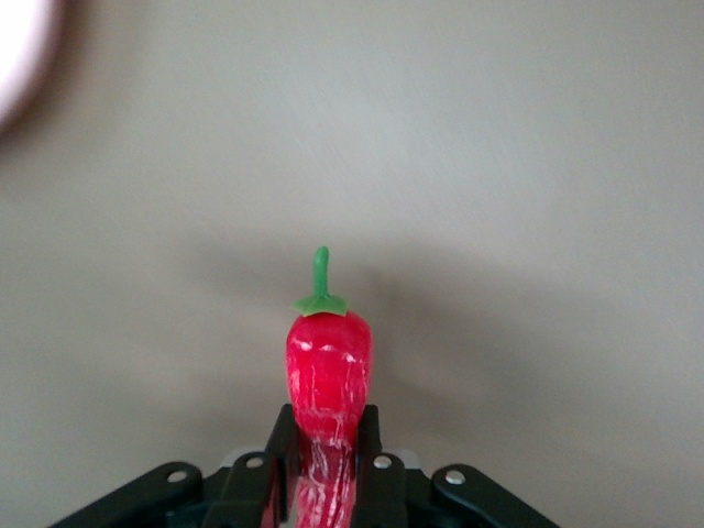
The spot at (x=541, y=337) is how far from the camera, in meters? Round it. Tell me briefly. Looking through the camera, the spot at (x=541, y=337) is about 0.21 meters away.
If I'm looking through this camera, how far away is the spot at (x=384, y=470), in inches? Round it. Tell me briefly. The range from the camera to the spot at (x=384, y=470) is 4 inches.
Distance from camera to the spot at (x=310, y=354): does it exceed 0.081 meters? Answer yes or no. Yes.
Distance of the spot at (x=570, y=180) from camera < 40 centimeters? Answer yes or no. Yes.
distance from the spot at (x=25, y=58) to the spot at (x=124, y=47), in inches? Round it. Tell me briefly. The spot at (x=25, y=58) and the spot at (x=124, y=47) sit about 2 inches from each other.
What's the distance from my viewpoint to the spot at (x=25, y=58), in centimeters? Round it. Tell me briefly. Looking through the camera, the spot at (x=25, y=58) is about 20 centimeters away.
